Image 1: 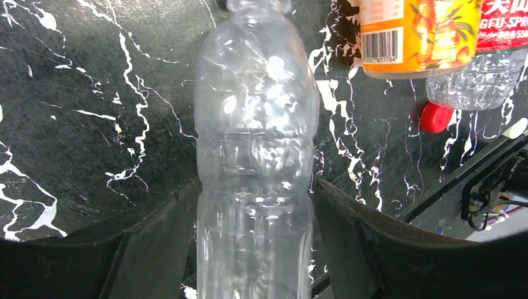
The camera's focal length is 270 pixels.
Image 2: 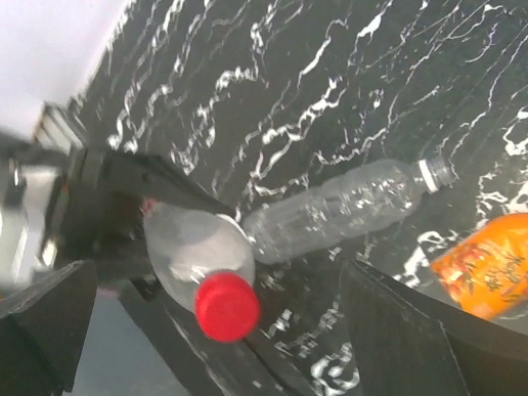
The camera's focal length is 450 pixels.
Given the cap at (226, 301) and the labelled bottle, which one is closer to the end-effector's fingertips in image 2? the cap
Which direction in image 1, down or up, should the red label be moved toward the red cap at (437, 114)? down
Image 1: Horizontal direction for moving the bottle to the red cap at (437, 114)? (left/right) right
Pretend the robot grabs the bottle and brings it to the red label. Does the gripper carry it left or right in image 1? right
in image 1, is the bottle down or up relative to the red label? down
